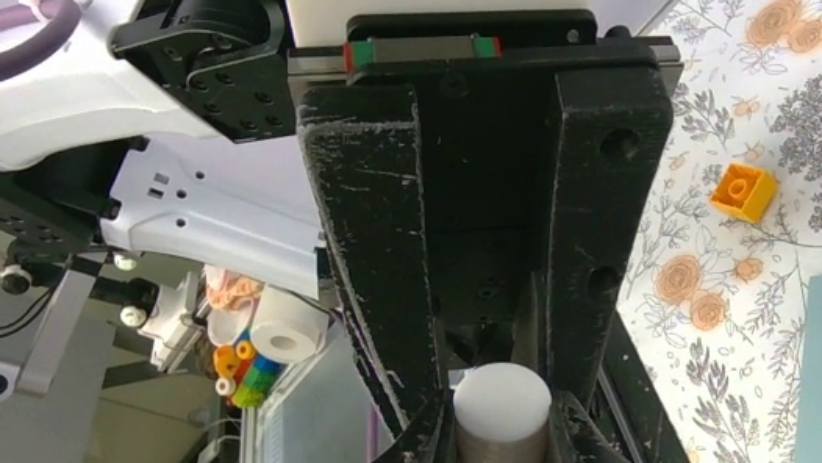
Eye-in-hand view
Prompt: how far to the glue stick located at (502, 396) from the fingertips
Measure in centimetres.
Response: My estimate: 1.6 cm.

